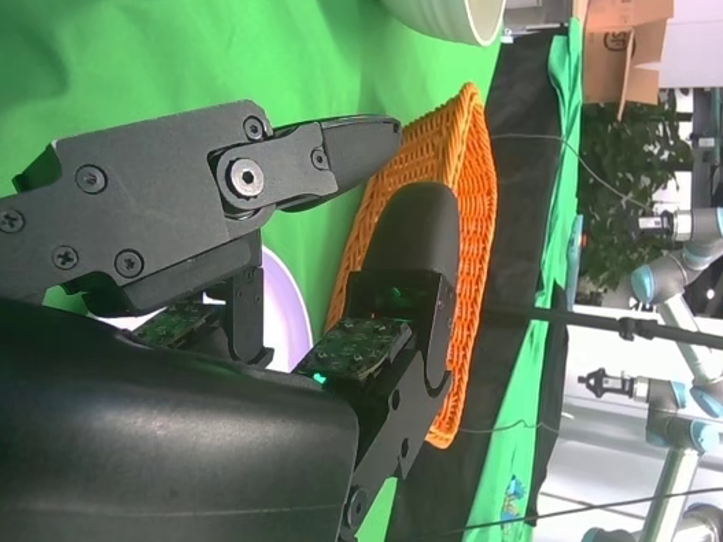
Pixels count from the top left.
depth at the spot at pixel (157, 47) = 24.9 centimetres
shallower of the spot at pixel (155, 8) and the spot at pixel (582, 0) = the spot at pixel (155, 8)
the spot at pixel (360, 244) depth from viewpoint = 44.7 centimetres
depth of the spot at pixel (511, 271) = 106.9 centimetres
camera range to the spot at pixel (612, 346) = 211.1 centimetres
